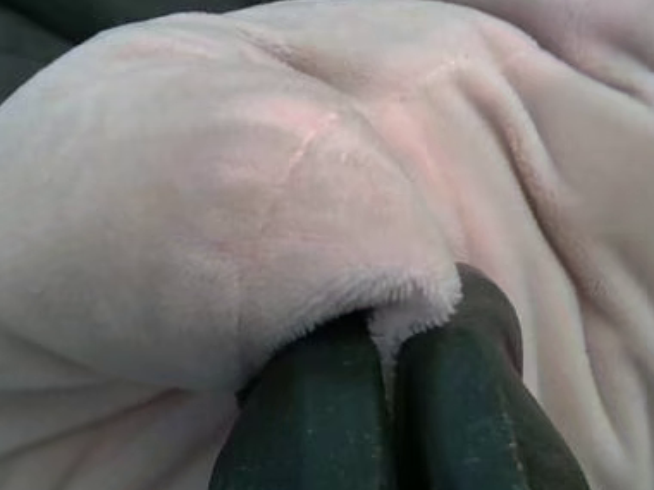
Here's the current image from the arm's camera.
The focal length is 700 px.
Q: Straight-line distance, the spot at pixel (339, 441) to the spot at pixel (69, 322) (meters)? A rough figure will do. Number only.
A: 0.04
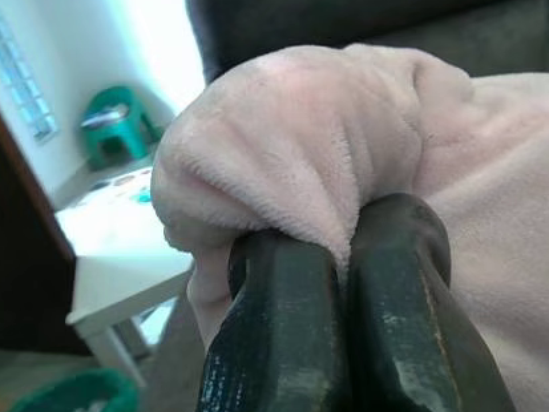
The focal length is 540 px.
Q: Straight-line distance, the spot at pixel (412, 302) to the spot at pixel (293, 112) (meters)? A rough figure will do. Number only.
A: 0.04
